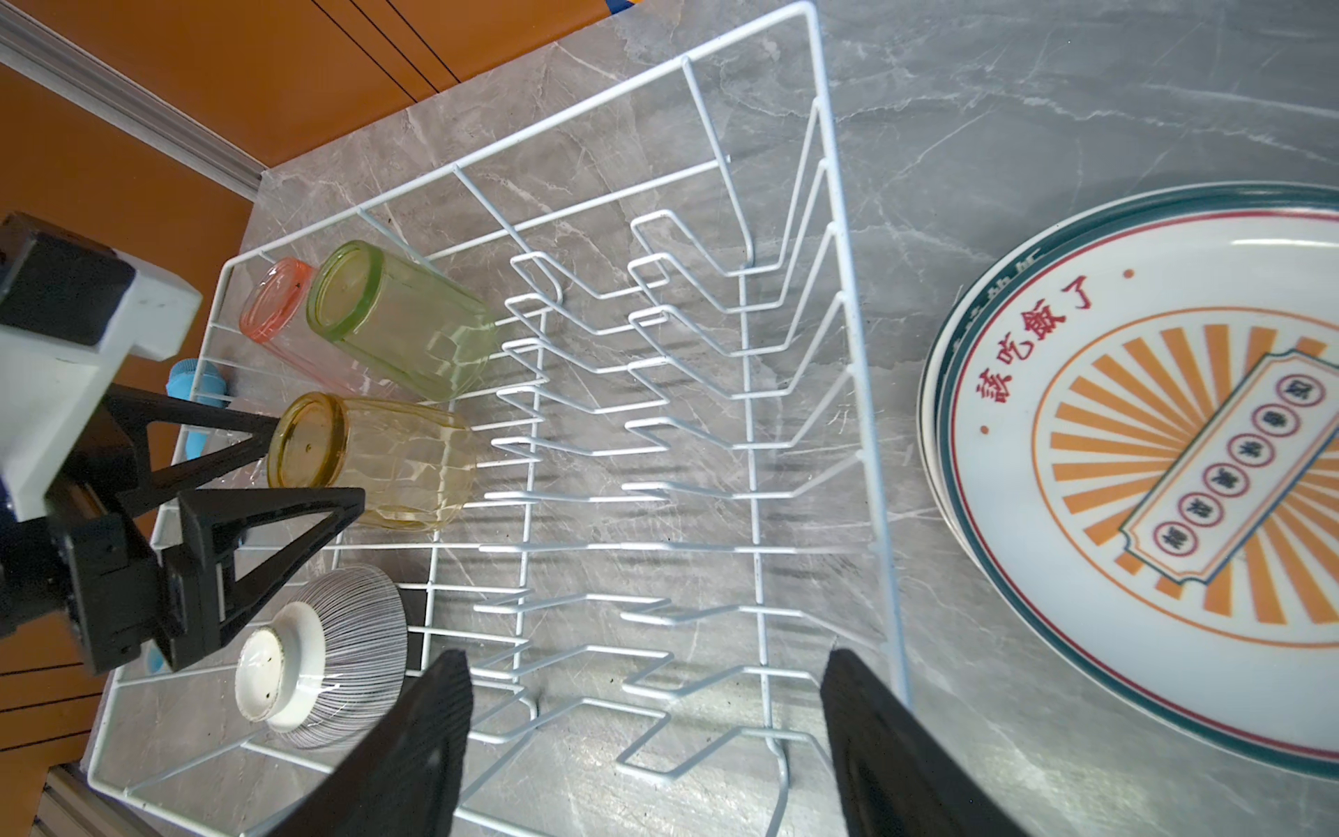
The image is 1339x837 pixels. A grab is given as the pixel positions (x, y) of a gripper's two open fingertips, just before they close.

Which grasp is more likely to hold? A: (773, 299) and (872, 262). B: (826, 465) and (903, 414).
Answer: B

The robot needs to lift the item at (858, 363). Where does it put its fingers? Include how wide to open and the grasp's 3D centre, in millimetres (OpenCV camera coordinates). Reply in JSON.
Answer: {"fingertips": [[821, 461], [911, 454]], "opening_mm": 30, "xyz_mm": [76, 18, 169]}

